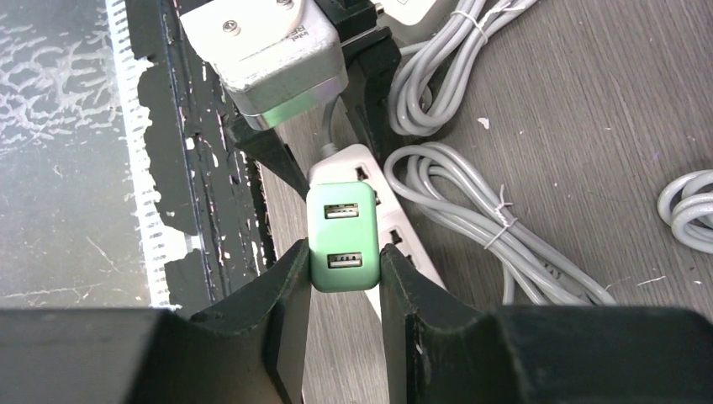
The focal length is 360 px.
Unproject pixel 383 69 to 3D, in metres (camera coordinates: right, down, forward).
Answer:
(0.017, -0.072, 0.190)

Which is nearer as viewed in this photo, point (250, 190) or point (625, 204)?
point (625, 204)

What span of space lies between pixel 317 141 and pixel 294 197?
0.051 m

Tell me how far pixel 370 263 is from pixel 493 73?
0.700 ft

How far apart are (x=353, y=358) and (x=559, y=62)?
0.272m

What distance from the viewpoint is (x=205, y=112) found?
1.123ft

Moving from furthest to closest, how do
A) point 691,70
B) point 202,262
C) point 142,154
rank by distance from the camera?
point 142,154 → point 202,262 → point 691,70

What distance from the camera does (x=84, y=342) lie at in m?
0.032

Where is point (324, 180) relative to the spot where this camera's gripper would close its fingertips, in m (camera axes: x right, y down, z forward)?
(-0.016, -0.036, 0.103)

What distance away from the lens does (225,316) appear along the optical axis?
74mm

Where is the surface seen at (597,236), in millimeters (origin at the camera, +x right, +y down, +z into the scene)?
(169, 21, 248)

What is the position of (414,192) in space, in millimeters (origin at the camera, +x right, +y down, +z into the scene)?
(46, -10, 265)

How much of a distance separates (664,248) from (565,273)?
6.7 centimetres

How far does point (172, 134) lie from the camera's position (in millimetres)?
349

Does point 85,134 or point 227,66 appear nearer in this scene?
point 227,66

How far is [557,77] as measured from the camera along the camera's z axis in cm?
26.1

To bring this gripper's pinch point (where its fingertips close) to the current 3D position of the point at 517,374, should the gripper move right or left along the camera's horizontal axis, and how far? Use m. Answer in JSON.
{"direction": "right", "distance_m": 0.017}

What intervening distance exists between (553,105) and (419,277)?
224mm

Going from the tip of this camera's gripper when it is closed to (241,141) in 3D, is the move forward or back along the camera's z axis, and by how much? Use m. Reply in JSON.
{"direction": "forward", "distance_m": 0.034}

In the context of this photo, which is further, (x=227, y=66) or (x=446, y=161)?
(x=446, y=161)

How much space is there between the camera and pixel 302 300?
111 mm

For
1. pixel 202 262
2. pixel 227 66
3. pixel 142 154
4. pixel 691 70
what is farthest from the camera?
pixel 142 154

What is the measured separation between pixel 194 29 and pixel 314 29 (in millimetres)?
41

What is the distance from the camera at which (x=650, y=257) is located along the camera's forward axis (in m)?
0.238

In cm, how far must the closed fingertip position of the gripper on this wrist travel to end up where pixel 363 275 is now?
2.2

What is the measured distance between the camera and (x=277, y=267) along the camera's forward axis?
11.2cm

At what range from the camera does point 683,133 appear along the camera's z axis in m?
0.238
